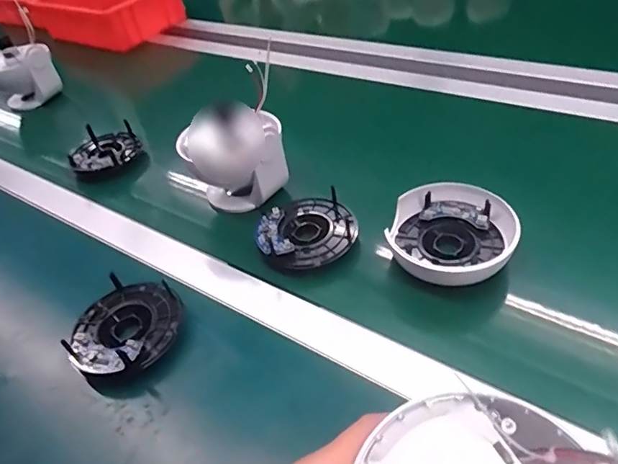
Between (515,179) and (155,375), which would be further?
(515,179)

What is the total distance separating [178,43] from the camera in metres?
1.007

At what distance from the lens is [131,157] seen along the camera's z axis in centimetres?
66.6

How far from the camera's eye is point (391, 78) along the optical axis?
2.740 feet

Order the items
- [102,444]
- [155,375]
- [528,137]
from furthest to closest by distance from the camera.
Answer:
1. [528,137]
2. [155,375]
3. [102,444]

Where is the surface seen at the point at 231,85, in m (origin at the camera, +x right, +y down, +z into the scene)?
(-0.150, -0.282, 0.950)

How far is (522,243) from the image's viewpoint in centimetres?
114.6

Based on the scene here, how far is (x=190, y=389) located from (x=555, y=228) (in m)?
0.984

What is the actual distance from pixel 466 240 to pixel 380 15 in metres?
1.076

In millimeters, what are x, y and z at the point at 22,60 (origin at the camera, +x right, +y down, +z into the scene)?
(-467, -279, 803)

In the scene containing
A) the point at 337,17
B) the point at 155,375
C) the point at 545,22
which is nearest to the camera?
the point at 155,375

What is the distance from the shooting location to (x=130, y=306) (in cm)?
46.5

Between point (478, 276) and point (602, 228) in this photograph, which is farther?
point (602, 228)

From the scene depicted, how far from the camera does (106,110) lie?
91.4cm

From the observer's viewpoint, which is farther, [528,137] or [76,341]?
[528,137]

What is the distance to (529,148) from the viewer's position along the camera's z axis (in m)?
1.076

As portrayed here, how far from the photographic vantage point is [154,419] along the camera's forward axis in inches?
15.47

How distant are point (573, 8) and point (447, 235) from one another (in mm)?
1053

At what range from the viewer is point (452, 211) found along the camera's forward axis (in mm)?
492

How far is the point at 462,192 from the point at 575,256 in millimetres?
792

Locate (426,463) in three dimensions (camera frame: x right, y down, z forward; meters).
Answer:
(0.057, 0.111, 0.237)

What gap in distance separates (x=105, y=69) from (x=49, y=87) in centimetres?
13.1

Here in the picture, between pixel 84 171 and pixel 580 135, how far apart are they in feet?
3.142
